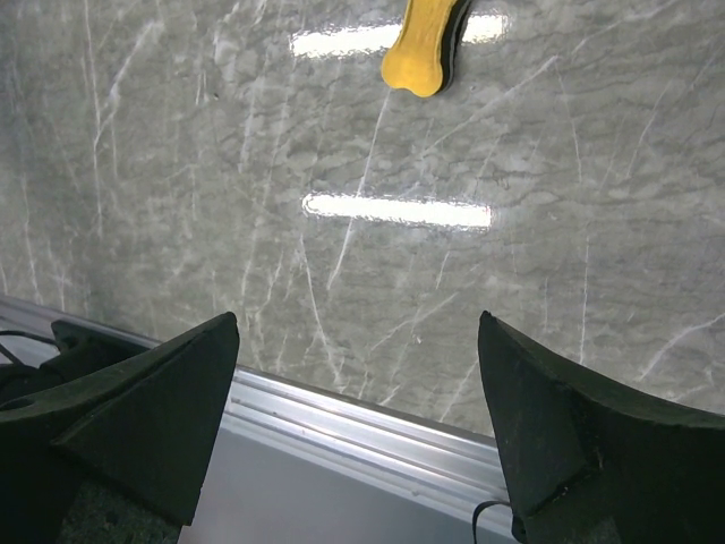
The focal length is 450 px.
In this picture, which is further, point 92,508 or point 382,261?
point 382,261

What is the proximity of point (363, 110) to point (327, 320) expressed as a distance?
0.172 meters

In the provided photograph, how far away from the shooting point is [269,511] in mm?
532

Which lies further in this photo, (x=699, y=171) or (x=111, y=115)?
(x=111, y=115)

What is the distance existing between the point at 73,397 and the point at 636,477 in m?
0.092

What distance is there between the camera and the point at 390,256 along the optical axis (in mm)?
325

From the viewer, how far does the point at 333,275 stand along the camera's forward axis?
1.167 ft

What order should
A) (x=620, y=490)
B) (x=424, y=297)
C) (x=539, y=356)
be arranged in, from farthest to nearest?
(x=424, y=297) > (x=539, y=356) > (x=620, y=490)

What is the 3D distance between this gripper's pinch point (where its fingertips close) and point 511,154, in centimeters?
16.7

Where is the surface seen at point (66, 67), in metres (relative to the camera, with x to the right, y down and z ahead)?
(-0.287, -0.190, 0.412)

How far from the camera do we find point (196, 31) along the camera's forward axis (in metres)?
0.332

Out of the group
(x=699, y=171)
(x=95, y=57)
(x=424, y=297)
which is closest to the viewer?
(x=699, y=171)

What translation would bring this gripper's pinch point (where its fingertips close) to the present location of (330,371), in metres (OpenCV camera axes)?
(-0.032, 0.072, 0.248)

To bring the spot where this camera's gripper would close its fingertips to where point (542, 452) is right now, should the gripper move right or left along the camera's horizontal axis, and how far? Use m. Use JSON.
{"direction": "right", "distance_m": 0.041}

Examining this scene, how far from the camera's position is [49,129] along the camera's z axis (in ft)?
1.504

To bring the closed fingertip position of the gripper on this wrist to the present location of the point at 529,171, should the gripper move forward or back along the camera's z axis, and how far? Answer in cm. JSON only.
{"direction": "forward", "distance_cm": 11.2}

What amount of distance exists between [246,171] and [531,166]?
21.9cm

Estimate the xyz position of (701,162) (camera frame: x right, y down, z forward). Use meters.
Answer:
(0.167, -0.054, 0.222)

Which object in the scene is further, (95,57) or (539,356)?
(95,57)

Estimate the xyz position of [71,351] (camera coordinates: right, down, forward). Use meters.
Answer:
(-0.363, 0.099, 0.532)

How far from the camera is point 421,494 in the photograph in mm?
398

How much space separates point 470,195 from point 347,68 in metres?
0.115

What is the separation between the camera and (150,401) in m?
0.091

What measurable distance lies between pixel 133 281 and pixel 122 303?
44 mm

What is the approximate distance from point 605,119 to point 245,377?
1.268 ft

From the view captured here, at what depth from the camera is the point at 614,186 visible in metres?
0.244

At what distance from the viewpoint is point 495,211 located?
27.8cm
